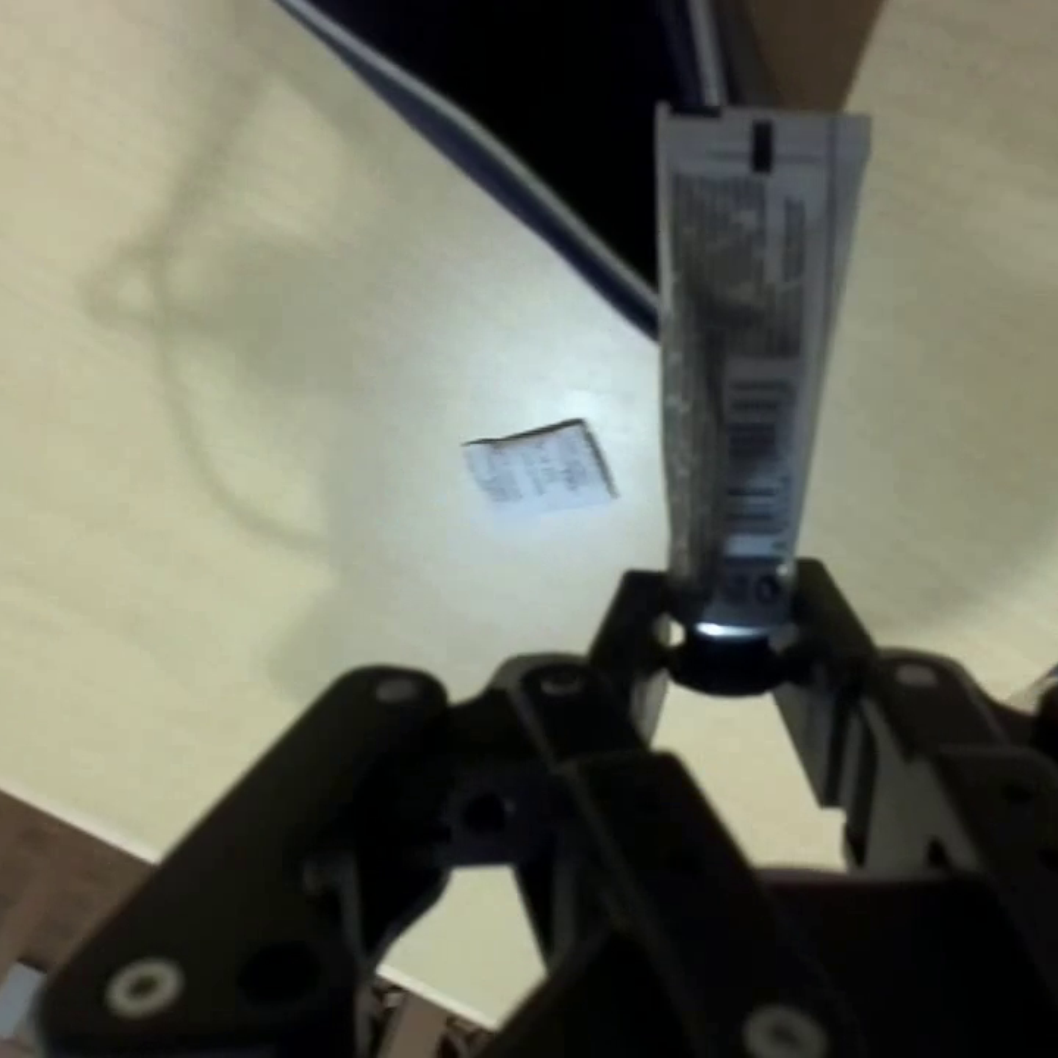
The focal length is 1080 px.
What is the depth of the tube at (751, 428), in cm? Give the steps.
True size ~ 7.3 cm
Edges: (744, 637), (763, 110)
Size in the image = sqrt((763 - 744)**2 + (637 - 110)**2) = 527 px
Depth = focal length * true size / size in the image = 1080 * 7.3 / 527 = 15.0 cm
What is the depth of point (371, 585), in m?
0.447
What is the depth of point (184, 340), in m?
0.399
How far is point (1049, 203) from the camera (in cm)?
30.0
